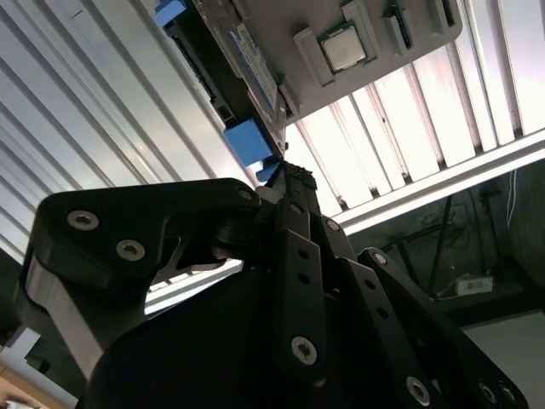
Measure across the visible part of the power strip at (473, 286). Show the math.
Real size ≈ 17.3 cm
Opposite edges: (456, 286), (492, 286)
Apparent size = 492 - 456 = 36 px
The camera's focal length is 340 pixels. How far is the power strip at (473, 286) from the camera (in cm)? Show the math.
Distance from the camera = focal length * real size / apparent size = 340 * 17.3 / 36 = 163.4 cm
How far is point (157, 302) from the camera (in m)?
0.522
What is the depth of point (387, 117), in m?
0.357
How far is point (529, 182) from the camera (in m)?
1.286
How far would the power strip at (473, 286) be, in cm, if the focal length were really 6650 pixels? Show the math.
Distance from the camera = focal length * real size / apparent size = 6650 * 17.3 / 36 = 3195.7 cm
